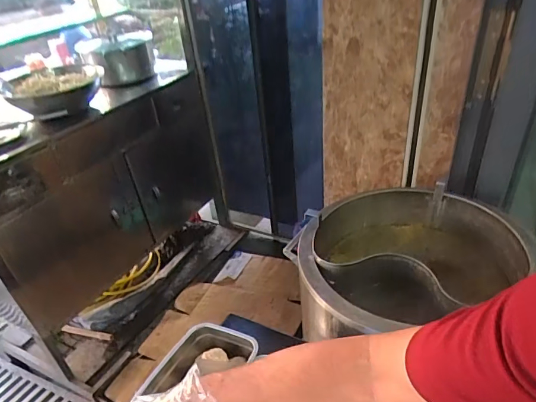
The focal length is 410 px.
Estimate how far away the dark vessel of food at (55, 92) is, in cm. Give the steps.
Endpoints: (1, 96), (100, 75)
Real size ~ 31.9 cm
Size in pixels = sqrt((100 - 1)**2 + (96 - 75)**2) = 101 px
Distance from the camera = focal length * real size / size in pixels = 410 * 31.9 / 101 = 129.5 cm
